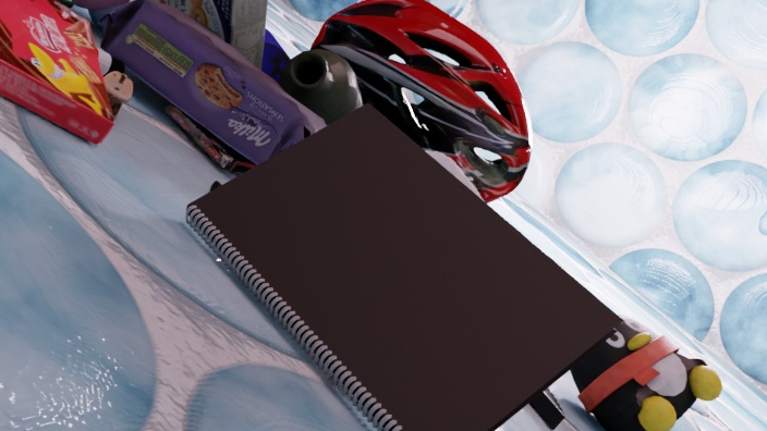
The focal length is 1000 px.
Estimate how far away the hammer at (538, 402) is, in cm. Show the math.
Edge pixels: (217, 181), (559, 424)
True span across the line of sight ≈ 30.9 cm
Span in pixels = sqrt((559 - 217)^2 + (424 - 181)^2) = 420 px
Depth = focal length * true span / span in pixels = 1000 * 30.9 / 420 = 73.6 cm
